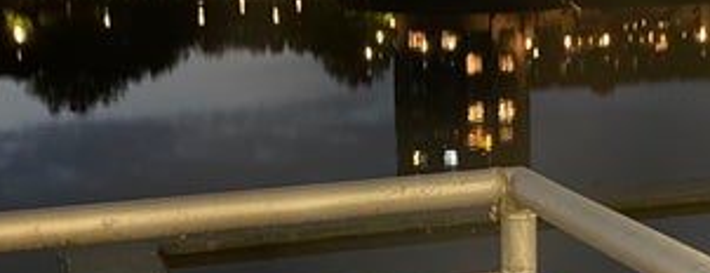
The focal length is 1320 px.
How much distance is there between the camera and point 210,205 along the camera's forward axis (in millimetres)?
3044

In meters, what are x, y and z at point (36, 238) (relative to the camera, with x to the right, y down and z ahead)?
(-0.69, 0.22, 2.97)

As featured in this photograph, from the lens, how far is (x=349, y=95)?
64.1 m

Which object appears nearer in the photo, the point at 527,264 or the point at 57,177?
the point at 527,264

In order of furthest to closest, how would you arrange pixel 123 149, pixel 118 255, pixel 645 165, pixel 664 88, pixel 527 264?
pixel 664 88 > pixel 123 149 > pixel 645 165 > pixel 118 255 > pixel 527 264

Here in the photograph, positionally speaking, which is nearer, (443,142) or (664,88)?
(443,142)

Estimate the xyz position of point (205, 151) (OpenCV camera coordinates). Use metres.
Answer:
(-5.27, 0.54, 47.57)

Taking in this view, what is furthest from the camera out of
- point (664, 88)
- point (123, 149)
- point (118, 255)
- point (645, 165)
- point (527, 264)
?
point (664, 88)

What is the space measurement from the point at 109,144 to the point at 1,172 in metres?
6.17

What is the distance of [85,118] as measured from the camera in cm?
5748

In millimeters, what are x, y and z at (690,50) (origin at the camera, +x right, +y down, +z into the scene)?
(19336, -4961, 75149)

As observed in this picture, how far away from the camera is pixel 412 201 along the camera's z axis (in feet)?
10.4

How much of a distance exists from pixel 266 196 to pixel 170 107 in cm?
5871

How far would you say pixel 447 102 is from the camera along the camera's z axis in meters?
58.6

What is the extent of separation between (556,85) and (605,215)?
5994 centimetres

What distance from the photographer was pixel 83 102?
6345 cm

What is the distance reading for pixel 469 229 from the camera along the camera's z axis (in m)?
25.6

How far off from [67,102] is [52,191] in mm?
24629

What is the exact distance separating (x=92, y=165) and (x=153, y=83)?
85.8 feet

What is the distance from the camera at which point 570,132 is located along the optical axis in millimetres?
47146

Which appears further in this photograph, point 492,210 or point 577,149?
point 577,149

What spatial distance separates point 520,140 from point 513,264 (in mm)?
44231

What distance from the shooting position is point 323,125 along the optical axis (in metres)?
55.0
